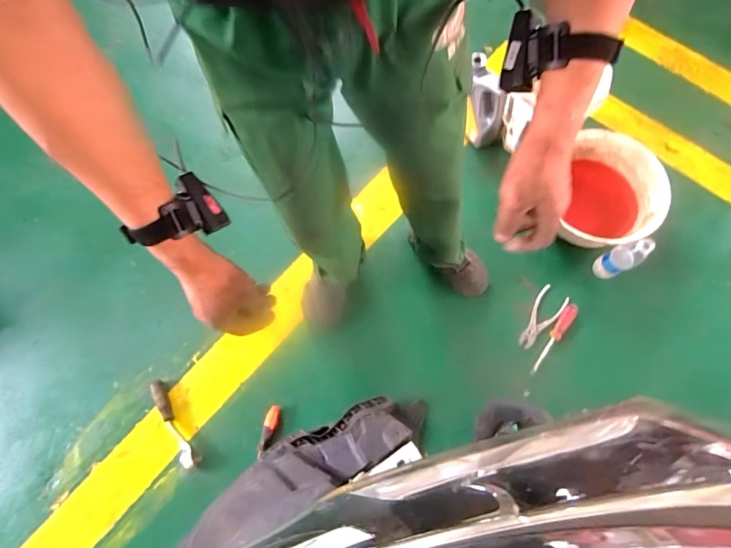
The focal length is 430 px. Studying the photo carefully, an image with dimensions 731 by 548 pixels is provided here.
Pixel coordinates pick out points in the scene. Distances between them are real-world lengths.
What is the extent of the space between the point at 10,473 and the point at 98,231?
2.004 feet

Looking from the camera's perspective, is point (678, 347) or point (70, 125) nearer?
point (70, 125)

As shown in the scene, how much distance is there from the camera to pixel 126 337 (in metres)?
1.153

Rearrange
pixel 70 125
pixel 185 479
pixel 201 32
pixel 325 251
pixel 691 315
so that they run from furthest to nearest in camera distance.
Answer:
pixel 691 315, pixel 185 479, pixel 325 251, pixel 201 32, pixel 70 125

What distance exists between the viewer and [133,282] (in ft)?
3.897

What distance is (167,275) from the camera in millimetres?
1192

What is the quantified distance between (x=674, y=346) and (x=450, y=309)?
1.976 feet

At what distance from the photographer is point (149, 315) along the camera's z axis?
1.169 metres

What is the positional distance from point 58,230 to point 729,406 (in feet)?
5.818

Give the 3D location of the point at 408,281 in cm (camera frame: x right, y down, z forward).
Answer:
(12.2, 2.1, 119.5)

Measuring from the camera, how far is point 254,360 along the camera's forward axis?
3.712ft

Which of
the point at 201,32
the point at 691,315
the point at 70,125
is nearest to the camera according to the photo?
the point at 70,125

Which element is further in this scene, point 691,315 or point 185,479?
point 691,315

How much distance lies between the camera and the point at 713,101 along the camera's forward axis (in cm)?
128.2

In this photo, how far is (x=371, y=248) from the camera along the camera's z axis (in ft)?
3.996

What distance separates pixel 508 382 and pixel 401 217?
0.538m

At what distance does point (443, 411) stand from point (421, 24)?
2.796 feet

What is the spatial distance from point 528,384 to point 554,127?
0.866m

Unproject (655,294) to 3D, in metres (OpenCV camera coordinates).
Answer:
(0.825, 0.059, 1.183)

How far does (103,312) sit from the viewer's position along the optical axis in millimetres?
1168

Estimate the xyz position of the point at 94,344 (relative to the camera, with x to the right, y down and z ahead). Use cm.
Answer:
(-69.2, 18.0, 115.0)

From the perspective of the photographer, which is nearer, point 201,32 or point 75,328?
point 201,32

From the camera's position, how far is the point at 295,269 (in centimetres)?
119.7
